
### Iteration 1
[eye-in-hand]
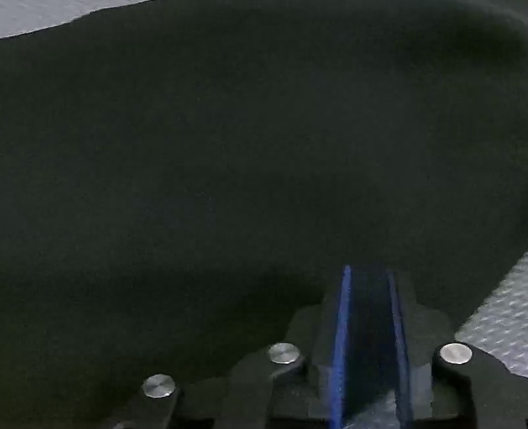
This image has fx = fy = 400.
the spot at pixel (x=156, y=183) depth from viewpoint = 14.9 cm
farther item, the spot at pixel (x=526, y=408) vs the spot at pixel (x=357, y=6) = the spot at pixel (x=357, y=6)
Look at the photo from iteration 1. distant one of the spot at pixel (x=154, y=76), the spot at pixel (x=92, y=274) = the spot at pixel (x=154, y=76)

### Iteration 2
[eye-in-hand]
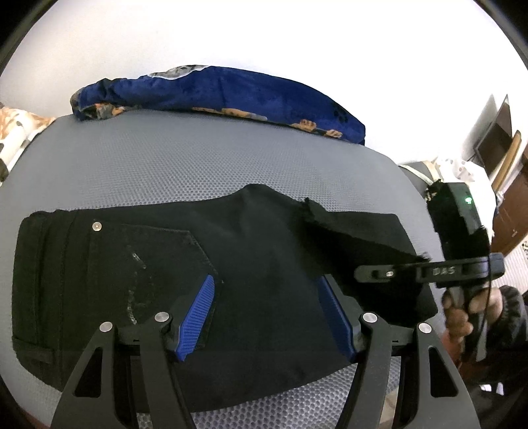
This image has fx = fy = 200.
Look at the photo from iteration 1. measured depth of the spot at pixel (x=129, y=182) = 14.9 cm
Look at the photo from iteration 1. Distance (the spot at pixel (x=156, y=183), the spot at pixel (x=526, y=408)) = 13.5 cm

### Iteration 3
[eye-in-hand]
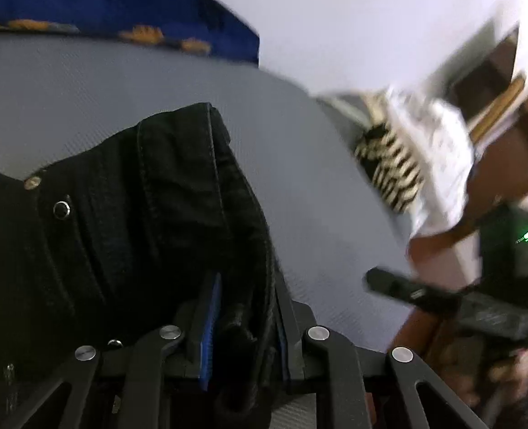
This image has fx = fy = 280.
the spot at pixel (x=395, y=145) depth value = 83.5 cm
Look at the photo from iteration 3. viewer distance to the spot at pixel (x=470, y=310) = 13.1 cm
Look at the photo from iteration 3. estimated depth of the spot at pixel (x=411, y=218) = 82.9 cm

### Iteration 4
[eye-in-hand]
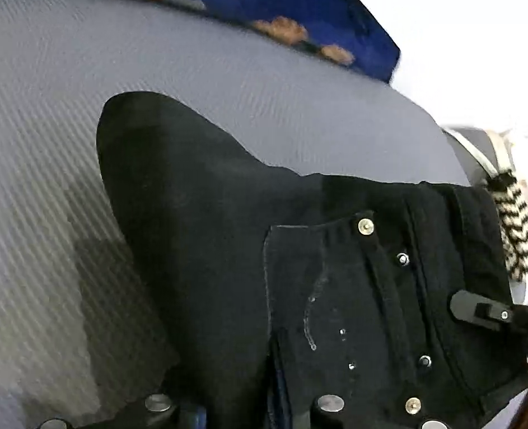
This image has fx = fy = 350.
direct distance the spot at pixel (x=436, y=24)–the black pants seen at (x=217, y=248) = 65.3 cm
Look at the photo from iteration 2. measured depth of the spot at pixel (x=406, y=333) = 6.4 cm
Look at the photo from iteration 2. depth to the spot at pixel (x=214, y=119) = 39.2 cm
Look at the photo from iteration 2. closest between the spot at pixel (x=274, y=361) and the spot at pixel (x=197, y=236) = the spot at pixel (x=274, y=361)
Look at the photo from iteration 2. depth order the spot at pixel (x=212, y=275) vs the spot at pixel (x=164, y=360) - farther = the spot at pixel (x=212, y=275)
